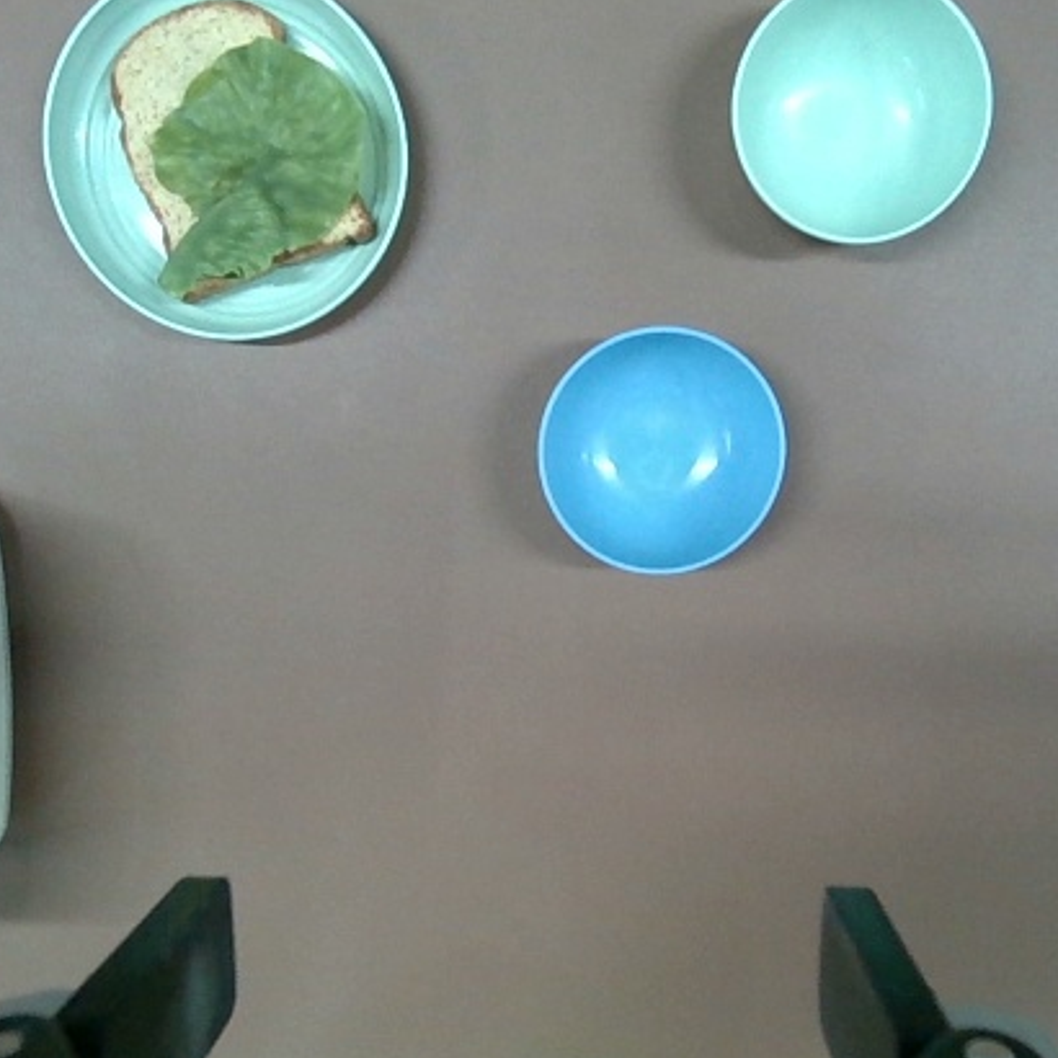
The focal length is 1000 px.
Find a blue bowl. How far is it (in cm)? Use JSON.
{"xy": [661, 437], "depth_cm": 59.3}
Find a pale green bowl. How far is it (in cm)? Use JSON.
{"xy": [860, 89], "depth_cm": 55.2}
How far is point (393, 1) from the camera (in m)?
0.55
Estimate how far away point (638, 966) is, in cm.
66.4
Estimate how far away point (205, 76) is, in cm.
53.1
